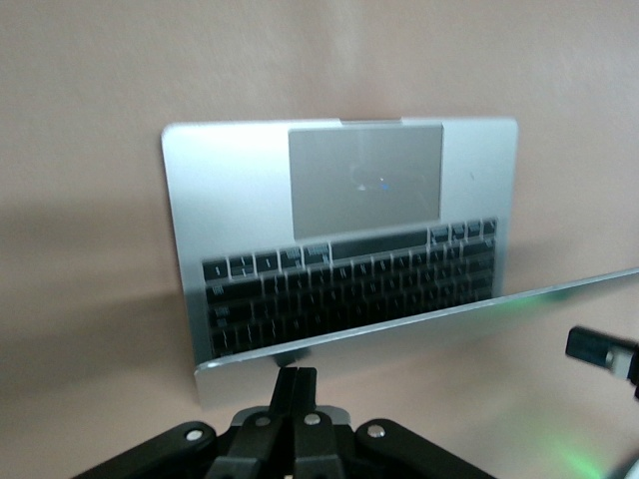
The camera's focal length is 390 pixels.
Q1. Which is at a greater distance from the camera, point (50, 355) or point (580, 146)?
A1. Looks like point (580, 146).

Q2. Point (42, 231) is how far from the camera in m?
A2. The camera is 0.237 m from point (42, 231).

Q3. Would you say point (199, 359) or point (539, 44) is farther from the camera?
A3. Point (539, 44) is further.

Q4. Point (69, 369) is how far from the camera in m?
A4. 0.263 m.

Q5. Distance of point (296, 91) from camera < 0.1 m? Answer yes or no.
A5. no

